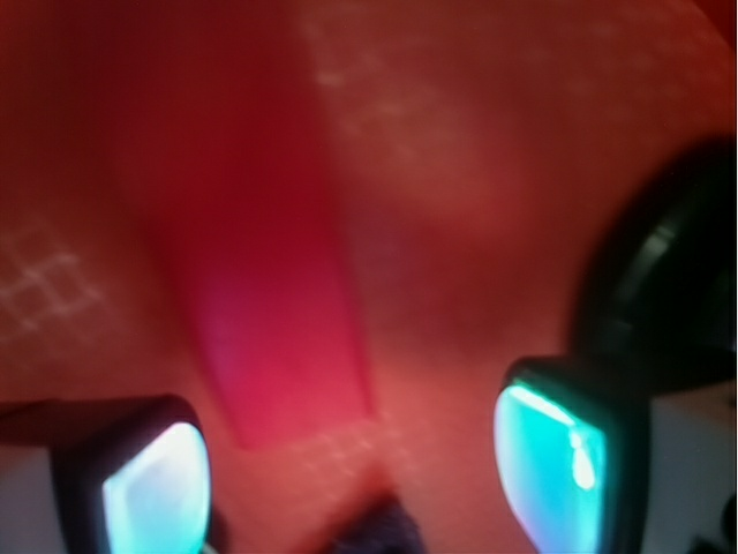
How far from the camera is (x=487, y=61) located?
0.070m

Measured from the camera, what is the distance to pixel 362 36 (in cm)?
6.6
